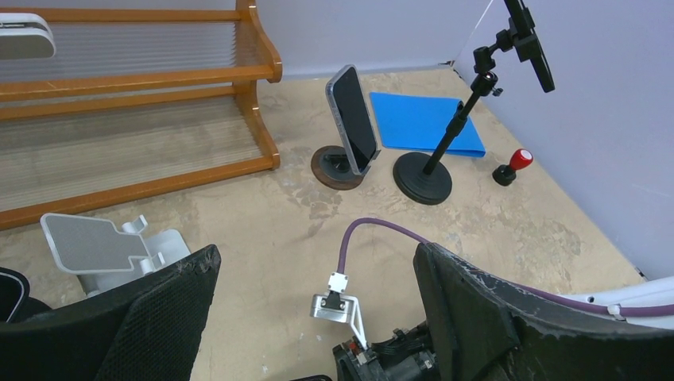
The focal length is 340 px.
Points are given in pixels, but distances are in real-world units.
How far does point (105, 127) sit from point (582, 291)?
0.81 meters

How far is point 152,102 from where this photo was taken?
1.759 feet

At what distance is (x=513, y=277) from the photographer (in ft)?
1.82

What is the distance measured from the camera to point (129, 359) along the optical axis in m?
0.08

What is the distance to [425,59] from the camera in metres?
0.89

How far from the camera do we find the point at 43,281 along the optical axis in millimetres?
367

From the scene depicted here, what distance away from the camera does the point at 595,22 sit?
654 mm

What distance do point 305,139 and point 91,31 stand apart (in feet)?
1.06

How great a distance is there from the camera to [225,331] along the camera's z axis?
390mm

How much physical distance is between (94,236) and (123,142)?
0.23 m

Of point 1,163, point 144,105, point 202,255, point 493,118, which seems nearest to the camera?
point 202,255

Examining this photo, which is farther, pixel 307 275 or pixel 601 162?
pixel 601 162

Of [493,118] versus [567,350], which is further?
[493,118]

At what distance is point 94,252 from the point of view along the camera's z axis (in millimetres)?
308

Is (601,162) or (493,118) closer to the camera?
(601,162)

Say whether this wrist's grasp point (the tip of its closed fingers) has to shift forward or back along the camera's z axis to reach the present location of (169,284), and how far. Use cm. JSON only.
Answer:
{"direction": "back", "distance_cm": 5.3}

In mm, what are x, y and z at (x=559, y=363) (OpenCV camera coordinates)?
(40, 31, 63)

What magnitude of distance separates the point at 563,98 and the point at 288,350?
2.463ft

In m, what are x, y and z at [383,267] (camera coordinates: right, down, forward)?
(0.060, 0.108, 0.497)

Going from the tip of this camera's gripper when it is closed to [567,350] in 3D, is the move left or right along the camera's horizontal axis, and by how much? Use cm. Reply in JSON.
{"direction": "right", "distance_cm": 4.8}

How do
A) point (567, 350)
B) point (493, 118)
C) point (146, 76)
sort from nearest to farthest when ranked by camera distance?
point (567, 350) < point (146, 76) < point (493, 118)

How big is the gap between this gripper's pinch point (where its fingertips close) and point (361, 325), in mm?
218

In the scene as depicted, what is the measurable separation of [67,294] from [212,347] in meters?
0.17

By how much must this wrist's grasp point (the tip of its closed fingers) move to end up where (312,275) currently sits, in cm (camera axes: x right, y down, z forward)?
(-3.2, 8.5, 31.1)

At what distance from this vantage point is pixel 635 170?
65.4cm

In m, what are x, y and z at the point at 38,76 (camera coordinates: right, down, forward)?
(-0.316, -0.122, 0.352)

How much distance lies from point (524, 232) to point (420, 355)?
16.00 inches
